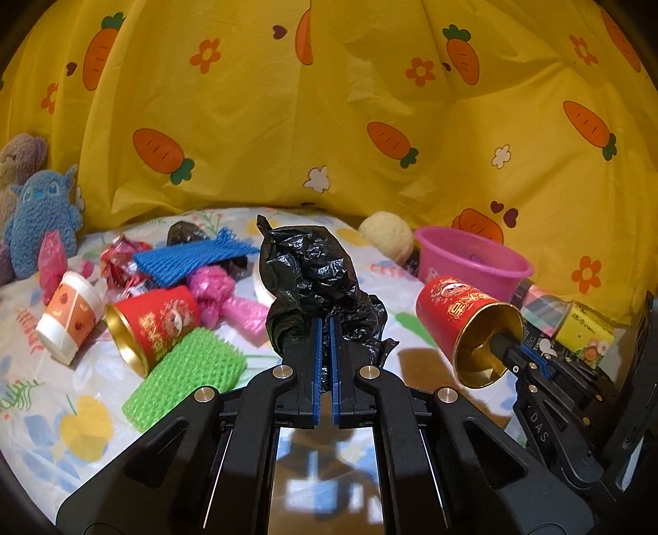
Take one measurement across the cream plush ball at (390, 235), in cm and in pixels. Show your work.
Physical size ≈ 13.0 cm
Endpoints: (369, 217), (411, 252)
Apparent size = √((411 − 369)² + (252 − 217)²) = 55 px
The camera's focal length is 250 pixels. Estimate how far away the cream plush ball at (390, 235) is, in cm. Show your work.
Distance = focal length × physical size ÷ apparent size = 250 × 13.0 ÷ 55 = 59.1 cm
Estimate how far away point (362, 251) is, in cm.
47.0
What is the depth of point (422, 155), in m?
0.633
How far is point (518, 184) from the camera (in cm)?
44.8
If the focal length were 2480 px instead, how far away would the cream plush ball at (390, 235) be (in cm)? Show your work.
Distance = focal length × physical size ÷ apparent size = 2480 × 13.0 ÷ 55 = 586.2 cm
